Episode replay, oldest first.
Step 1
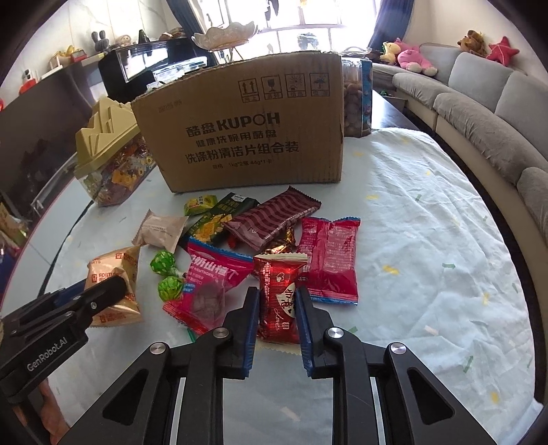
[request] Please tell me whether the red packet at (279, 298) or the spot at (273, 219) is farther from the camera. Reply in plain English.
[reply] Between the red packet at (279, 298) and the spot at (273, 219), the greater distance from the camera belongs to the spot at (273, 219).
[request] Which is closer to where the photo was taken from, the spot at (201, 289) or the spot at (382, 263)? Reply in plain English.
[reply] Of the spot at (201, 289) and the spot at (382, 263), the camera is closer to the spot at (201, 289).
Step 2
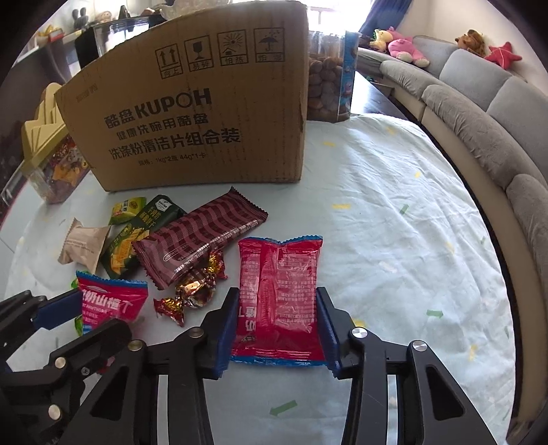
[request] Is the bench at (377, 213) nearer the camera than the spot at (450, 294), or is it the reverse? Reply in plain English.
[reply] Comparing how far the bench at (377, 213) and the spot at (450, 294) are from the camera, the nearer is the spot at (450, 294).
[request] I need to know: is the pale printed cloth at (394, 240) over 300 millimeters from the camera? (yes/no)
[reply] No
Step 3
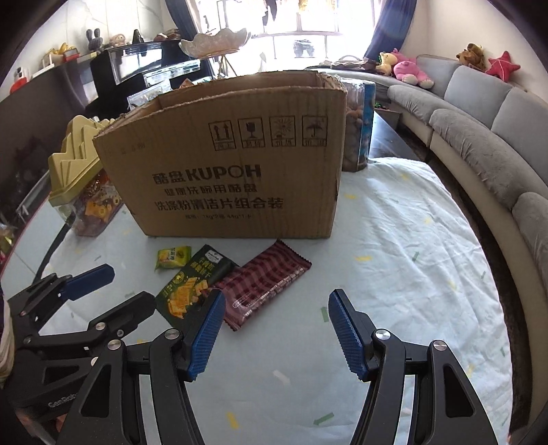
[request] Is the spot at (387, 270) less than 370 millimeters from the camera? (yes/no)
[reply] Yes
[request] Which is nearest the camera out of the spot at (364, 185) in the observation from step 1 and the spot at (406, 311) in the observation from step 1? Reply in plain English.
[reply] Checking the spot at (364, 185) in the observation from step 1 against the spot at (406, 311) in the observation from step 1, the one with less depth is the spot at (406, 311) in the observation from step 1.
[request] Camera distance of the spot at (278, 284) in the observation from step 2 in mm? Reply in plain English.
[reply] Looking through the camera, the spot at (278, 284) in the observation from step 2 is about 109 millimeters away.
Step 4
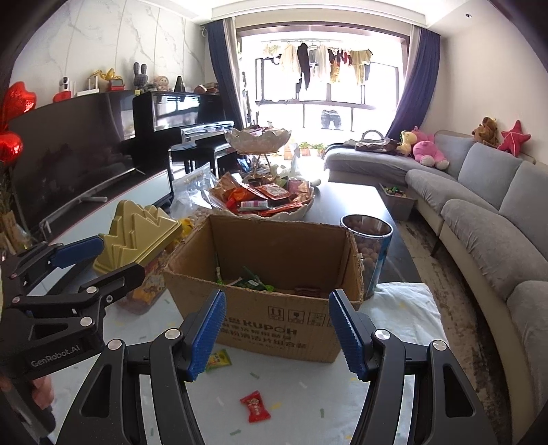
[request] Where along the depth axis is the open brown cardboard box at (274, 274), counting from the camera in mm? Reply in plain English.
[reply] Seen from the camera, the open brown cardboard box at (274, 274) lies at a depth of 379 millimeters.
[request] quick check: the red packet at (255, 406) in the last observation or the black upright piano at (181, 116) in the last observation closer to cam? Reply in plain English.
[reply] When the red packet at (255, 406) in the last observation and the black upright piano at (181, 116) in the last observation are compared by distance to the camera, the closer is the red packet.
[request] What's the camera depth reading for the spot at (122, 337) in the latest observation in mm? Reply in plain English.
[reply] The distance from the camera to the spot at (122, 337) in the latest observation is 277 millimeters.
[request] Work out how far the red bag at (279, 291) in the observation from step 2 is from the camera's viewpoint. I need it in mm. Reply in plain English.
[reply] From the lens, the red bag at (279, 291) in the observation from step 2 is about 107 millimeters away.
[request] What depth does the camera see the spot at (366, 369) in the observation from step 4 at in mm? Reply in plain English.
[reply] In camera coordinates, the spot at (366, 369) in the observation from step 4 has a depth of 61 millimeters.
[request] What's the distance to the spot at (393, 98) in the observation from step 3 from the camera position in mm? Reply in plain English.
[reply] The camera's distance to the spot at (393, 98) in the observation from step 3 comes out to 1177 millimeters.
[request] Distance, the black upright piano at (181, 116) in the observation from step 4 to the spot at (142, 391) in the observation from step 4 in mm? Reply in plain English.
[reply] The distance of the black upright piano at (181, 116) in the observation from step 4 from the spot at (142, 391) in the observation from step 4 is about 2242 millimeters.
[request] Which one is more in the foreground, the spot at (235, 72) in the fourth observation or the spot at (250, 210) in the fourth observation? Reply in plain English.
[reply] Of the spot at (250, 210) in the fourth observation and the spot at (235, 72) in the fourth observation, the one nearer the lens is the spot at (250, 210) in the fourth observation.
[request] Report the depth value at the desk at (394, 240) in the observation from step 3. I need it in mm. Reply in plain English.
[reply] The depth of the desk at (394, 240) in the observation from step 3 is 210 millimeters.
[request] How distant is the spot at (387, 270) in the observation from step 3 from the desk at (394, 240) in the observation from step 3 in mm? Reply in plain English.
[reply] Measured point to point, the desk at (394, 240) in the observation from step 3 and the spot at (387, 270) in the observation from step 3 are 42 millimeters apart.
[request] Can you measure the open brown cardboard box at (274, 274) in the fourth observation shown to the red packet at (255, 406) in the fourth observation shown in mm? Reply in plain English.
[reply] The open brown cardboard box at (274, 274) in the fourth observation shown and the red packet at (255, 406) in the fourth observation shown are 231 millimeters apart.
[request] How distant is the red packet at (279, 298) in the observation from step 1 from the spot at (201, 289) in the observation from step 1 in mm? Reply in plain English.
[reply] The real-world distance between the spot at (201, 289) in the observation from step 1 and the red packet at (279, 298) in the observation from step 1 is approximately 62 millimeters.
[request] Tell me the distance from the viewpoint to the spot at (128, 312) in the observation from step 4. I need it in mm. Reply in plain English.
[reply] The camera is separated from the spot at (128, 312) in the observation from step 4 by 327 millimeters.
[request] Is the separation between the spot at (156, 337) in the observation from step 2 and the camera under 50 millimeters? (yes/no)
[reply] No
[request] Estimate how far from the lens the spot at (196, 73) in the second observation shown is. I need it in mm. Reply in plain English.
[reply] The camera sees the spot at (196, 73) in the second observation shown at a depth of 97 millimeters.
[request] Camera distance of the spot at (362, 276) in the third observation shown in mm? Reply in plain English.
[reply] In camera coordinates, the spot at (362, 276) in the third observation shown has a depth of 188 millimeters.
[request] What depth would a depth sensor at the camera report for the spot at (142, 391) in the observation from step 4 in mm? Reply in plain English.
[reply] The spot at (142, 391) in the observation from step 4 sits 201 millimeters from the camera.
